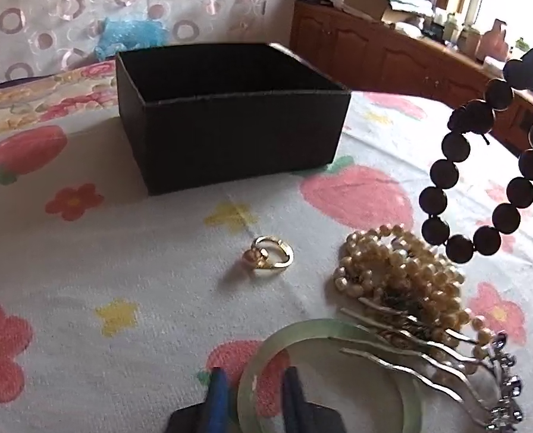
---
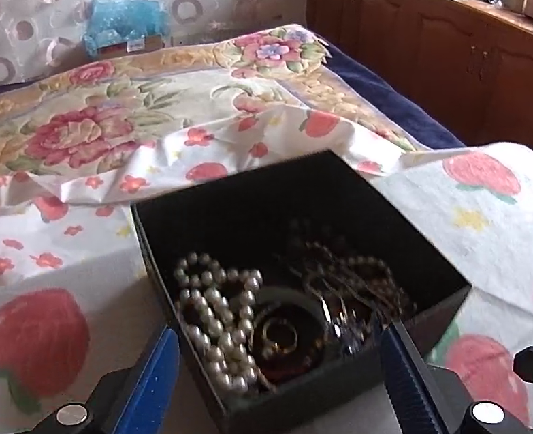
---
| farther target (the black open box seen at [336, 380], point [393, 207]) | point [393, 207] |
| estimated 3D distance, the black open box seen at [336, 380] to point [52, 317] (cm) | 17.1 |
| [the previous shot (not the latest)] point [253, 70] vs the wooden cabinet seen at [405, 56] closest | point [253, 70] |
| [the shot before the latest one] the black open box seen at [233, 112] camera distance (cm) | 19.2 |
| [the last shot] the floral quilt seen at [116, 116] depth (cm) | 98.2 |
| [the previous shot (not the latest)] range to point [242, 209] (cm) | 20.3 |
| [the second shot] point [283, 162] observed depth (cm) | 24.6 |
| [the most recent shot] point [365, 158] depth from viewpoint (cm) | 67.3 |
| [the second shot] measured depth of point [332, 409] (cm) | 19.0 |
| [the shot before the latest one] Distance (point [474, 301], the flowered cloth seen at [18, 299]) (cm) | 23.2 |
